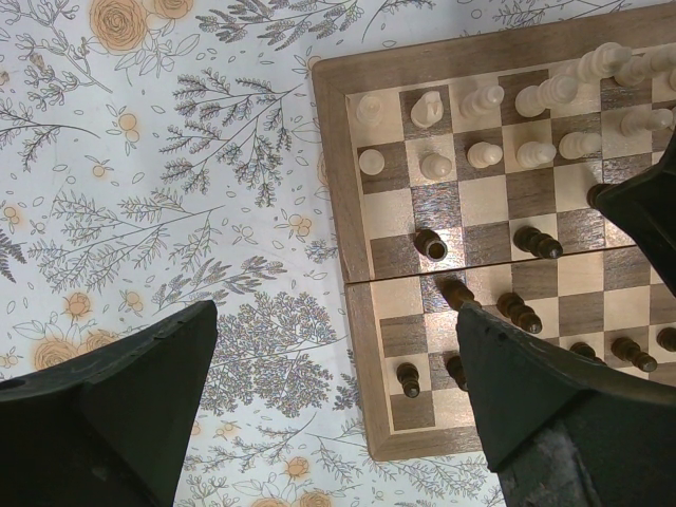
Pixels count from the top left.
If I slice the image with a vertical cut through the gripper, which piece, right or left, would not contain the brown chessmen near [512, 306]? left
Which side should I shove the pale pawn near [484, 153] from, right or left, so it slides out of the frame across the closer side edge? left
Working up from the photo's lower edge, would the brown chessmen be met later than the pale pawn? no
Suppose the gripper grabbed at its current spot and missed the brown chessmen; from the camera's view, was the brown chessmen to the right or left of the miss? right
If someone accidentally deleted half the image and the part of the varnished board near [595, 298] survived, which half went, right or left? left
